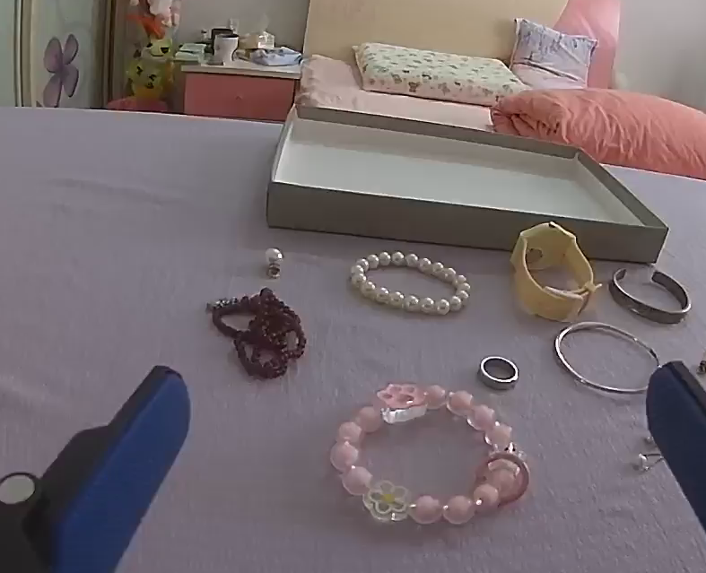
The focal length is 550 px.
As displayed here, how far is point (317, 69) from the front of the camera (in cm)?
204.2

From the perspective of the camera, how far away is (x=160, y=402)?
9.9cm

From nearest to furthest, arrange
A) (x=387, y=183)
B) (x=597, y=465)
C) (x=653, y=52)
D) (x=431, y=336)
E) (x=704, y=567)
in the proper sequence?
(x=704, y=567)
(x=597, y=465)
(x=431, y=336)
(x=387, y=183)
(x=653, y=52)

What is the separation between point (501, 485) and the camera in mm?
217

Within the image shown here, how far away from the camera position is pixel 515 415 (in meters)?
0.266

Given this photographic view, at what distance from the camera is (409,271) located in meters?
0.368

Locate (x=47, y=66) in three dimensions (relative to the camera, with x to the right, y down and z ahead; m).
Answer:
(-1.040, -0.680, 1.519)

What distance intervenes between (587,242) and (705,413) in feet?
1.156

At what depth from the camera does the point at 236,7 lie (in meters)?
2.124

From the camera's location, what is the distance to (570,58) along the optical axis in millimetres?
2201

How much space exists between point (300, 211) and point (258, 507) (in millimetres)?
228

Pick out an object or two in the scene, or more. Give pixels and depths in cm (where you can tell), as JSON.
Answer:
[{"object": "shallow grey tray", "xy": [335, 217], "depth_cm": 38.9}, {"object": "silver cuff", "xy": [649, 298], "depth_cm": 37.6}, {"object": "pink bead bracelet", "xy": [424, 455]}, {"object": "white pearl bracelet", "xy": [408, 284]}, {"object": "dark red bead strand", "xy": [258, 329]}, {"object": "yellow watch", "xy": [554, 271], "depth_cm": 39.6}]

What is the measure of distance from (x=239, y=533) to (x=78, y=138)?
43.7cm

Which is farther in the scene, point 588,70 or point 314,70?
point 588,70

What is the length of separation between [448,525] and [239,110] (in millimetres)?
2051

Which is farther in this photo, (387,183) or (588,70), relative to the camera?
(588,70)

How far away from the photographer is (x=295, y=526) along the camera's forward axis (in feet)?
0.658

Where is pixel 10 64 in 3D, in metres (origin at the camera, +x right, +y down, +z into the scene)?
(-1.029, -0.600, 1.290)
